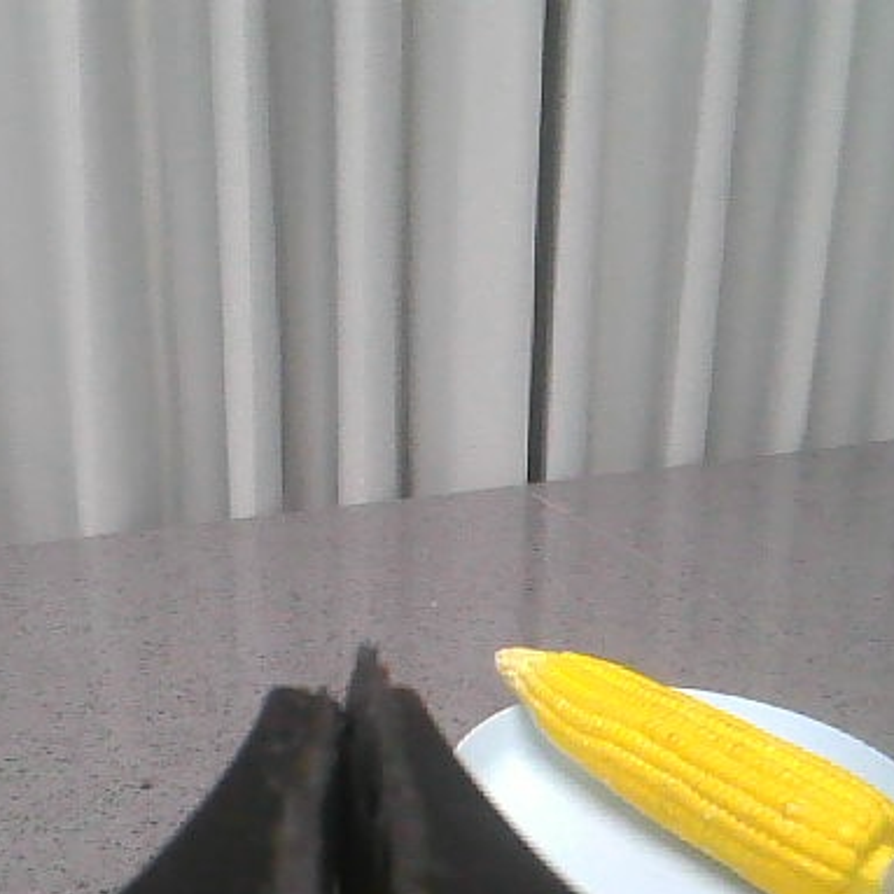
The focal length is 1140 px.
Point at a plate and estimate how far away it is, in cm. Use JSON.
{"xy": [664, 892], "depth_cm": 40.6}
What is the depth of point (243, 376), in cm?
80.7
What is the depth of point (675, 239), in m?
0.898
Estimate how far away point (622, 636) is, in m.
0.623
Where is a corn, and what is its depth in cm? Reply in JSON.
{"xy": [804, 829], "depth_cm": 38.0}
